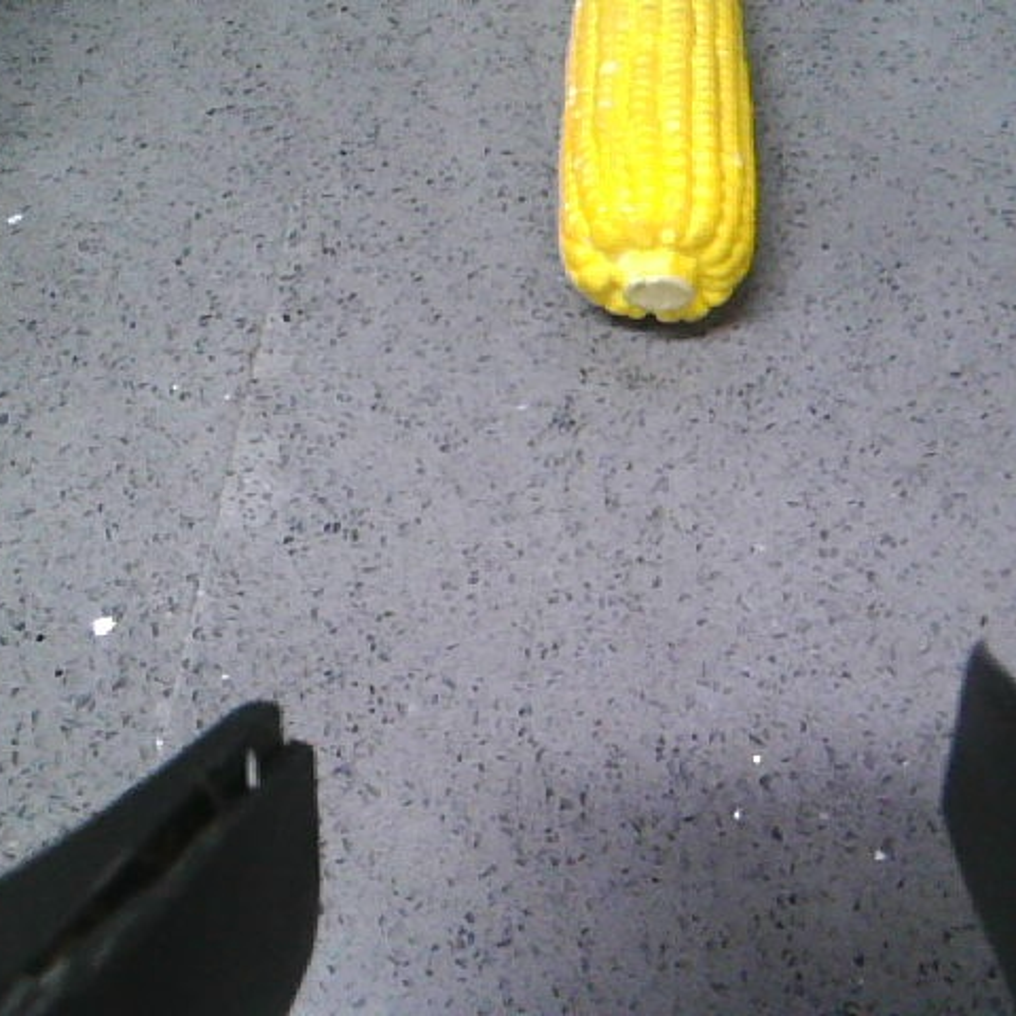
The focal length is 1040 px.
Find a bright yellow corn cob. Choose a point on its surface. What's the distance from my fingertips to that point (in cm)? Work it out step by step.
Where the fingertips would meet: at (631, 769), depth ≈ 11.7 cm
Bright yellow corn cob: at (657, 138), depth ≈ 26.0 cm
Ahead = object depth − fingertip depth = 26.0 − 11.7 = 14.3 cm
Right of the fingertips ≈ 1.0 cm
Down from the fingertips ≈ -11.8 cm
Total distance = √(ahead² + right² + down²) = √(14.3² + 1.0² + (-11.8)²) = 18.6 cm
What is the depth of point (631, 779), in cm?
23.2
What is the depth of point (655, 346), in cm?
28.5
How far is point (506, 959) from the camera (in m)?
0.216
